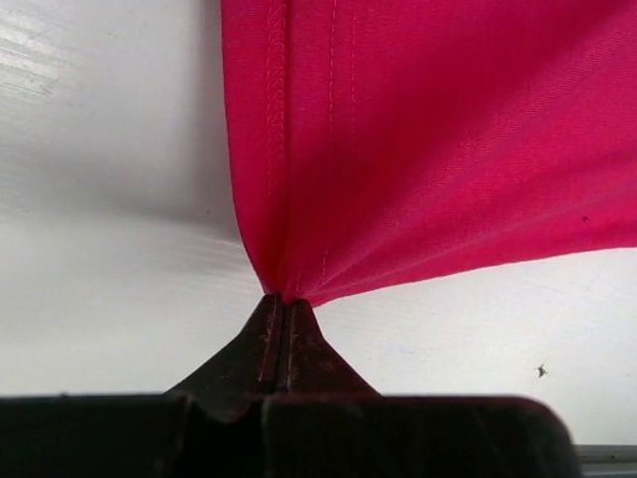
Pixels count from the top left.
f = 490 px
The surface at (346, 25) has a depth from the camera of 5.4 inches.
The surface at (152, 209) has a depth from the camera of 6.1 inches.
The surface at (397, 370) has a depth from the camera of 9.6 inches.
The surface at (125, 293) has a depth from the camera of 6.7 inches.
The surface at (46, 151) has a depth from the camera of 5.4 inches.
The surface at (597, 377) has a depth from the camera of 12.3 inches.
